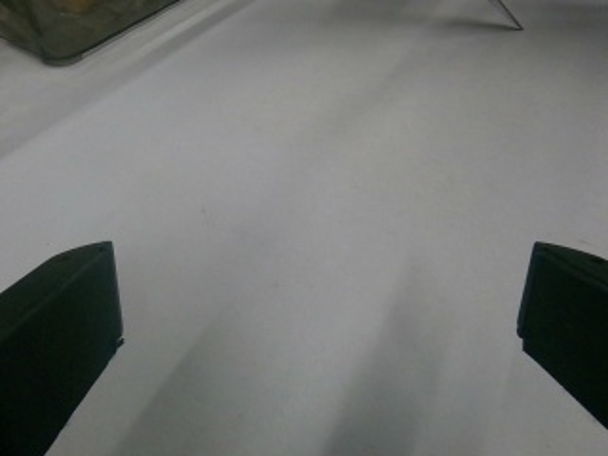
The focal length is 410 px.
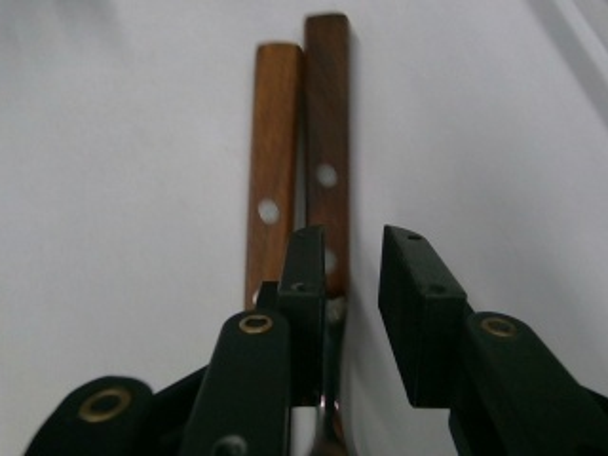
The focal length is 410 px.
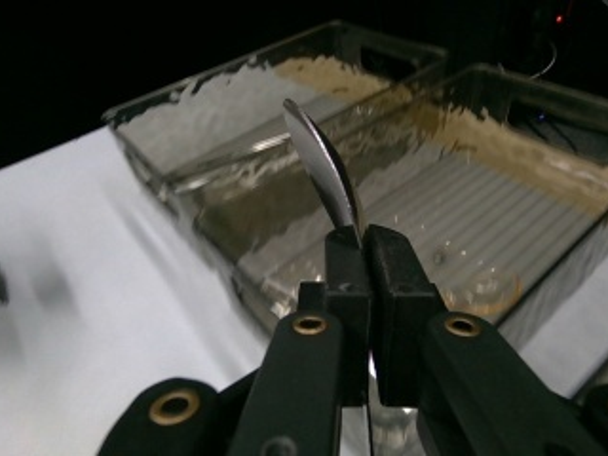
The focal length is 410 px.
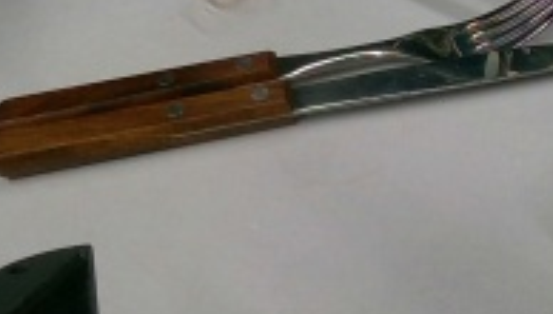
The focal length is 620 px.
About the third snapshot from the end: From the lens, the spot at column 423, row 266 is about 80 mm away.
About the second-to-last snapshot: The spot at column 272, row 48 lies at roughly 414 mm from the camera.
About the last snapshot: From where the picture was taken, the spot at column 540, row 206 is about 152 mm away.
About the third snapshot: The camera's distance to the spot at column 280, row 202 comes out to 347 mm.
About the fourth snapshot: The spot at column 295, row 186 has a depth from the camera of 178 mm.
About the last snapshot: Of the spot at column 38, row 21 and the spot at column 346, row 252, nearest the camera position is the spot at column 346, row 252.
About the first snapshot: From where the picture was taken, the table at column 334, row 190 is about 173 mm away.
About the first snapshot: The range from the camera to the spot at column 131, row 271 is 135 mm.
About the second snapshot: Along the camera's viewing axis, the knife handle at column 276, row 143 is 134 mm out.
